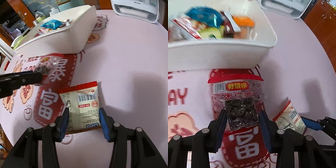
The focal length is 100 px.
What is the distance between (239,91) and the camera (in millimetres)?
133

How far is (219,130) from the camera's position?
79 millimetres

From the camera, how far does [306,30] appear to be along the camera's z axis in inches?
16.38

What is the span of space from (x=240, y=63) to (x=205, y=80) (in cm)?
7.4

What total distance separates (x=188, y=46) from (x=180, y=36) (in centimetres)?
7.7

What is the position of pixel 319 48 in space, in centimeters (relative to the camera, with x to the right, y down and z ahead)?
(33.6, -17.7, 37.8)

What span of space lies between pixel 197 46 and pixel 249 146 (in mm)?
178

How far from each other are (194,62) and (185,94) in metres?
0.063

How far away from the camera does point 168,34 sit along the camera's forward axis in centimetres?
11.5

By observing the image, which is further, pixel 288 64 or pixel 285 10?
pixel 285 10

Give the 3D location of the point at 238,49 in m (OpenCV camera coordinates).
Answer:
(-0.017, -0.046, 0.123)

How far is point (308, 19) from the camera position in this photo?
57.56 inches

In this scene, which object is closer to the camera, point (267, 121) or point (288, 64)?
point (267, 121)

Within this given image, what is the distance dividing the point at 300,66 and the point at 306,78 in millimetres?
40

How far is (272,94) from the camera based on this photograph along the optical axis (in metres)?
0.204

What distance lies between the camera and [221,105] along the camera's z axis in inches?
5.02

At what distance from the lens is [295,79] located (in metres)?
0.240

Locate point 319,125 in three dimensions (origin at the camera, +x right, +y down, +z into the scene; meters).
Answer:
(0.141, 0.082, 0.154)

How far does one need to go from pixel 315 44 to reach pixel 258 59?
404 mm

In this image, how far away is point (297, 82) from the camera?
239mm

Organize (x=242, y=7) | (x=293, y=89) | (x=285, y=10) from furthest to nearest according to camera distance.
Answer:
(x=285, y=10), (x=242, y=7), (x=293, y=89)

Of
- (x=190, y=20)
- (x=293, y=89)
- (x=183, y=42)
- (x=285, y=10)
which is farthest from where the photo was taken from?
(x=285, y=10)

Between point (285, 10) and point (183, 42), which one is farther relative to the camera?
point (285, 10)
